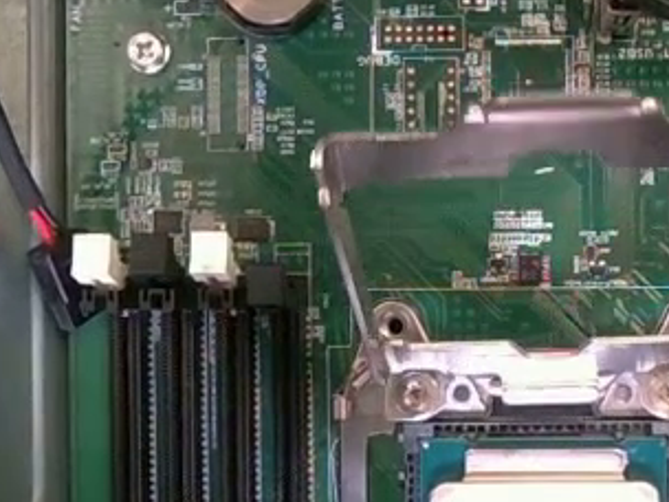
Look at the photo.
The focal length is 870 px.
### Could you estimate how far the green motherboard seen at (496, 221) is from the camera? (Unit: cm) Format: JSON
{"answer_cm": 16.2}

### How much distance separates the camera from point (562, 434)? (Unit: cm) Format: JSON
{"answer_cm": 15.2}

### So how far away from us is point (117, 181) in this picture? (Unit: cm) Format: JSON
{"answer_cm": 17.6}

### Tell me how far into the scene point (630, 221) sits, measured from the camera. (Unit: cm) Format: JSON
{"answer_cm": 15.8}

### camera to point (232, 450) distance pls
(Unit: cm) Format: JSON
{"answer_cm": 16.7}

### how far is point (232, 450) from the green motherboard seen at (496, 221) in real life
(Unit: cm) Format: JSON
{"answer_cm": 6.6}

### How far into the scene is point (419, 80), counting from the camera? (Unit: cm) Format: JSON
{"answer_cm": 16.7}

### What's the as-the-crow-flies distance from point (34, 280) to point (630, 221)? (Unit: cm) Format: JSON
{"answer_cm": 11.2}

